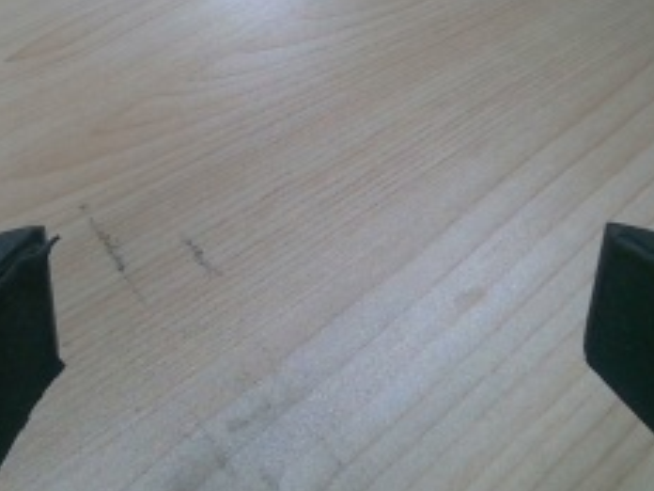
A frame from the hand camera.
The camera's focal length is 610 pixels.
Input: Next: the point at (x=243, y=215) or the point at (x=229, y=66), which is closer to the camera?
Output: the point at (x=243, y=215)
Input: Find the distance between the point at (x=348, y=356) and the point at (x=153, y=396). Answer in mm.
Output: 52 mm
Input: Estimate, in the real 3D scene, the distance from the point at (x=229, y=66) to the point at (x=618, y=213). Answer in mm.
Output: 138 mm
